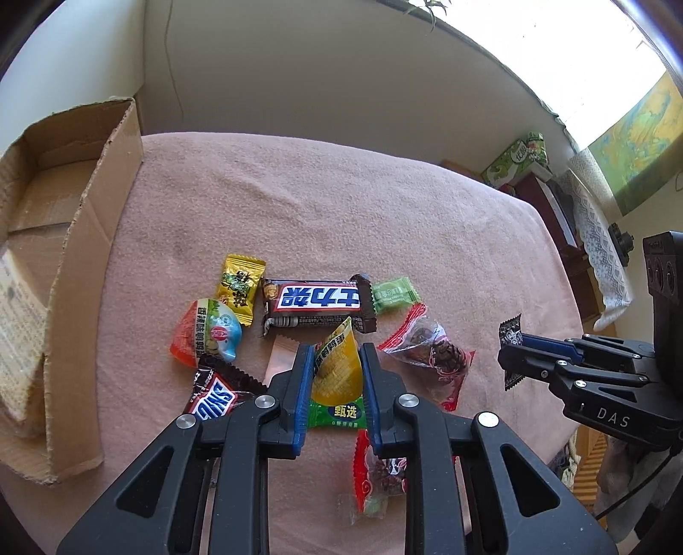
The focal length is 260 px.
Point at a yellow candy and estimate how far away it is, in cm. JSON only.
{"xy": [243, 272], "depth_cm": 16.5}
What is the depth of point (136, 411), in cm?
11.2
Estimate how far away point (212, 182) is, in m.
0.184
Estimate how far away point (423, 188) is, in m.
0.270
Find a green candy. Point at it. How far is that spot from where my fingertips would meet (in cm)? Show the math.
Where the fingertips would meet: at (335, 354), depth ~ 13.1 cm
Green candy: at (397, 293), depth ~ 19.7 cm
Forward = object depth - fingertip depth = 19.7 - 13.1 = 6.6 cm
Right of the fingertips ~ 4.7 cm
Down from the fingertips ~ -2.9 cm
Straight-line distance = sqrt(forward**2 + right**2 + down**2) = sqrt(6.6**2 + 4.7**2 + (-2.9)**2) = 8.6 cm
